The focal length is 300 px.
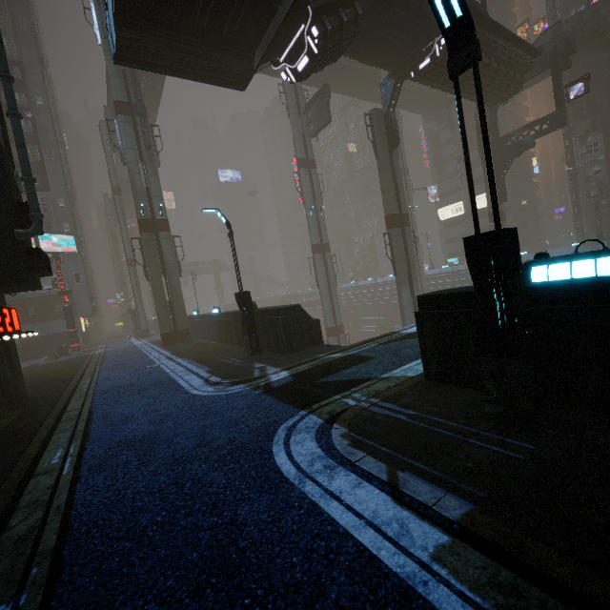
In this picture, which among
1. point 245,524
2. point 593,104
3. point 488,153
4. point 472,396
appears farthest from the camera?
point 593,104

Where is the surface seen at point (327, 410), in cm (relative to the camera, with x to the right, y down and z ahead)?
(47, 223, 646)

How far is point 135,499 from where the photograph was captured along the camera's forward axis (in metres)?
4.48

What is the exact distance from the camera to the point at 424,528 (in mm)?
3129

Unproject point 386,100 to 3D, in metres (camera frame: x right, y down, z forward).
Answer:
(6.03, -15.12, 22.56)

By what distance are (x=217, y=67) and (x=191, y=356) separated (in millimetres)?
14375

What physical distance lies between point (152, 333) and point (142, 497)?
4714cm

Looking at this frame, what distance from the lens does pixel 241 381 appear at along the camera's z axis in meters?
9.99

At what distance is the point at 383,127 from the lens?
2334 cm

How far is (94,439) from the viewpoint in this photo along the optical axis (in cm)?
712

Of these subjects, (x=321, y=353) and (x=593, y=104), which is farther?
(x=593, y=104)

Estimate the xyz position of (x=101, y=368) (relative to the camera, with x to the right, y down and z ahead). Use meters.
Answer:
(-12.38, 3.86, 18.56)

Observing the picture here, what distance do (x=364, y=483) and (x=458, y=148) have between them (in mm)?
56940

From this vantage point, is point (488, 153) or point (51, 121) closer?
point (488, 153)

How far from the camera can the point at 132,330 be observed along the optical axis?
194 ft

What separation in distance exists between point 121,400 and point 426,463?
991 centimetres

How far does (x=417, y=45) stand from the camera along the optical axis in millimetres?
20078

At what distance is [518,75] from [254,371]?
31.6 meters

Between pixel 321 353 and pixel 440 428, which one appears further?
pixel 321 353

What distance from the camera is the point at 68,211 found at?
121 feet

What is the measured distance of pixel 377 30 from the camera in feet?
60.1

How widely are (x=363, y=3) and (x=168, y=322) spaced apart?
23998mm

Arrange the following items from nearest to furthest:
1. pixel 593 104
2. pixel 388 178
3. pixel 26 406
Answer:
pixel 26 406
pixel 388 178
pixel 593 104
